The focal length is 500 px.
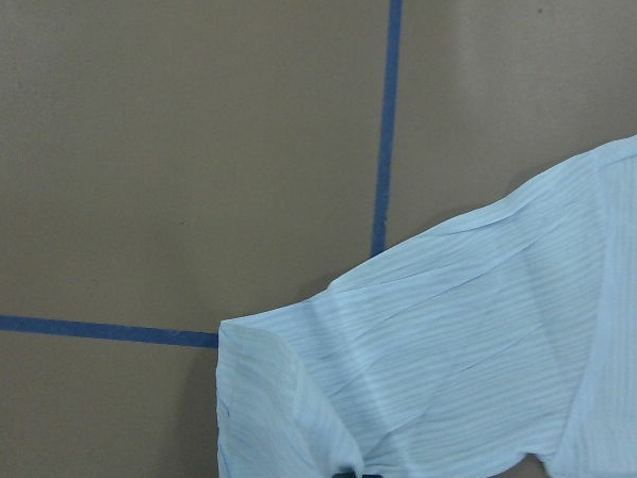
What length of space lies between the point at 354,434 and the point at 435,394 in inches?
2.37

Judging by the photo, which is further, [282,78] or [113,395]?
[282,78]

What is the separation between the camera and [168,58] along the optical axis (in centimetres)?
38.0

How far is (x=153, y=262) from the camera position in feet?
1.13

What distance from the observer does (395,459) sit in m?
0.32

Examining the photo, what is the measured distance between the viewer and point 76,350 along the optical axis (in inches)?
12.99

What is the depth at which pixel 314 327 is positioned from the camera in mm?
339

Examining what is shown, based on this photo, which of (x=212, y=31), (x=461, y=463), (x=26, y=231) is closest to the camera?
(x=461, y=463)

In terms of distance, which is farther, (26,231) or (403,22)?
(403,22)

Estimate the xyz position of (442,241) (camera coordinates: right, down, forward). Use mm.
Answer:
(89, 2, 357)

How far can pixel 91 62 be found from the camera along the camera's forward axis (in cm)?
37.7

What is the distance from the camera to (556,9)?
0.41 metres

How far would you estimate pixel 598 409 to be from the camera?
0.33 m

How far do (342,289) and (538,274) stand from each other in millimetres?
142

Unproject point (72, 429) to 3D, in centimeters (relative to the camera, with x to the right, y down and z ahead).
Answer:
(-15.7, 12.2, 31.8)

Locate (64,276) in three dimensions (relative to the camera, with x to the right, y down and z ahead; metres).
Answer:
(-0.174, 0.026, 0.341)

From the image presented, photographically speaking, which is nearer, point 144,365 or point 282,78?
point 144,365

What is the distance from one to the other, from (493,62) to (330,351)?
260mm

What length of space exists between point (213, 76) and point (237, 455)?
0.27 m

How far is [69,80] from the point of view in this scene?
373 mm

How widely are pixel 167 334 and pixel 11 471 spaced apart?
0.12 metres

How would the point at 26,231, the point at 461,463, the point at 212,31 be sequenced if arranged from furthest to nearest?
the point at 212,31, the point at 26,231, the point at 461,463

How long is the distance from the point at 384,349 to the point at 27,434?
236mm
